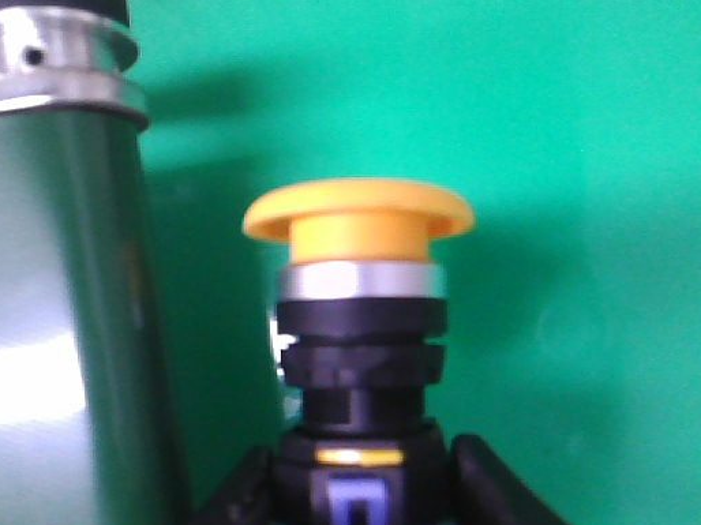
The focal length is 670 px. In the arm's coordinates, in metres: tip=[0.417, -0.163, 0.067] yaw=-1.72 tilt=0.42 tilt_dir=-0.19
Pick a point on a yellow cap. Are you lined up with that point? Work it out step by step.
Yellow cap: pixel (340, 217)
Where the gripper would land: (375, 494)
Offset right in the image ≈ -0.005 m
Offset up in the image ≈ 0.046 m
Image right, in the arm's axes = (cos(yaw), sin(yaw)) = (cos(-1.72), sin(-1.72)) = (-0.149, -0.989)
Image up, in the arm's axes = (-sin(yaw), cos(yaw)) = (0.989, -0.149)
Move = offset right · image right + offset up · image up = -0.005 · (-0.149, -0.989) + 0.046 · (0.989, -0.149) = (0.046, -0.002) m
Target = tip + move = (0.417, -0.163) + (0.046, -0.002) = (0.463, -0.165) m
Distance to move = √(0.046² + (-0.002)²) = 0.046 m
Lined up (within 0.02 m)? 0.046 ≥ 0.02, so no
